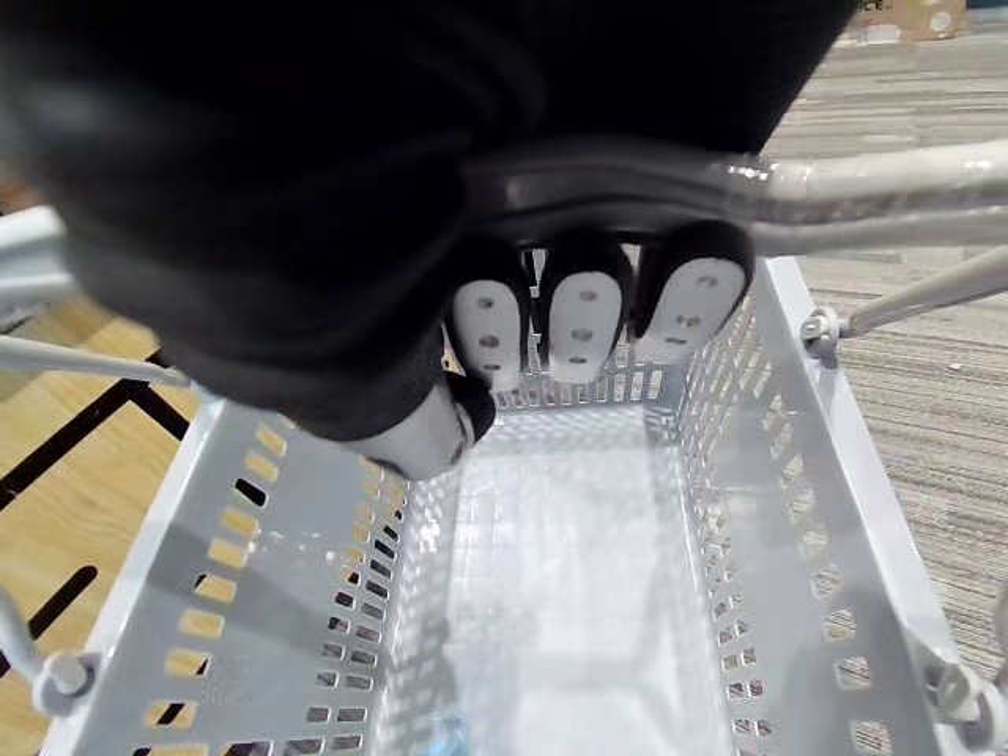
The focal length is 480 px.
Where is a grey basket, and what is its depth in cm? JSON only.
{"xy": [667, 566], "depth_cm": 33.1}
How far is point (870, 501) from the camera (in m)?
0.134
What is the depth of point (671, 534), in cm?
34.3
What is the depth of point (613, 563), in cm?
34.1
